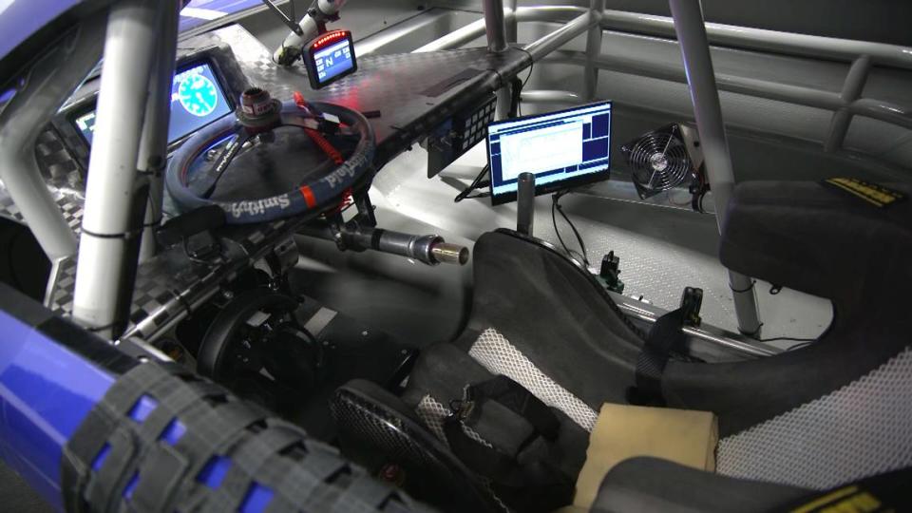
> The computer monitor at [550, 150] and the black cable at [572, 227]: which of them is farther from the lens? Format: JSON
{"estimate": "black cable"}
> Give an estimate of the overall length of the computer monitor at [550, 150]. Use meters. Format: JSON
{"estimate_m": 0.310}
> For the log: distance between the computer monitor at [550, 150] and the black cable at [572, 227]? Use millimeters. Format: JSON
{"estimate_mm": 350}
